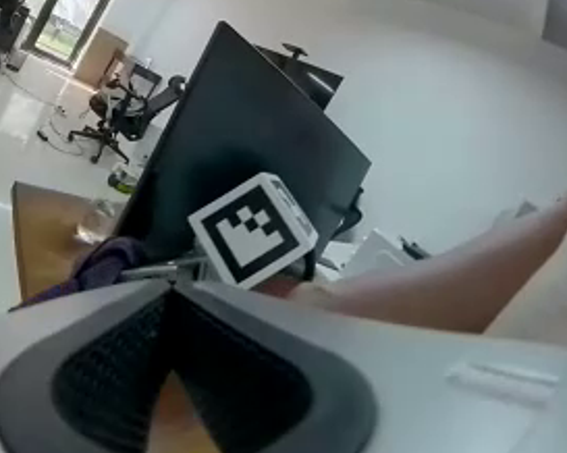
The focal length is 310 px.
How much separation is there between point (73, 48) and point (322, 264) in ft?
17.15

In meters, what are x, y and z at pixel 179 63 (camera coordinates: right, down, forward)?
(-1.309, -2.185, 3.683)

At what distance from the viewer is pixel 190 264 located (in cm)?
24.0

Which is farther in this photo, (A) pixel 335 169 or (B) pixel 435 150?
(B) pixel 435 150

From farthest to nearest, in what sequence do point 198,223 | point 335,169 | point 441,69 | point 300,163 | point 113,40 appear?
point 113,40, point 441,69, point 335,169, point 300,163, point 198,223

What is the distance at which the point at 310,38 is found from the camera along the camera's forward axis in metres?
2.83

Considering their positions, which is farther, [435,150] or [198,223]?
[435,150]

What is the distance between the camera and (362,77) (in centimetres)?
258.7

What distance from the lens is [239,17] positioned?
10.764ft

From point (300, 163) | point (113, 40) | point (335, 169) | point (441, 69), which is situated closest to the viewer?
point (300, 163)

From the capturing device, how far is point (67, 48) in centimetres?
372.0

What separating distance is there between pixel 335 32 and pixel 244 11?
133.9 centimetres

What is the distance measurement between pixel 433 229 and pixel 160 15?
488.8 cm

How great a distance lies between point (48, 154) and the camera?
6.199 ft

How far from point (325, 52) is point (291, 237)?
301.5cm

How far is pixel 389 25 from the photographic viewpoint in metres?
2.48

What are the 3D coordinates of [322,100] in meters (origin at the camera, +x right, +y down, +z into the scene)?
(0.329, -0.903, 2.286)

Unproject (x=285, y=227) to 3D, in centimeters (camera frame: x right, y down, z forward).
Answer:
(0.2, 0.1, 23.3)

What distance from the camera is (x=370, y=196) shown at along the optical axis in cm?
250.8

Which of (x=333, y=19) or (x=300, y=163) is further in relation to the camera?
(x=333, y=19)

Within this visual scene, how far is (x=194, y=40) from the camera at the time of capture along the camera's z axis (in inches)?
142.01

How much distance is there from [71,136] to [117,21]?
306.4 cm

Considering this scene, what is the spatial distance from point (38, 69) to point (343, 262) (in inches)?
172.31
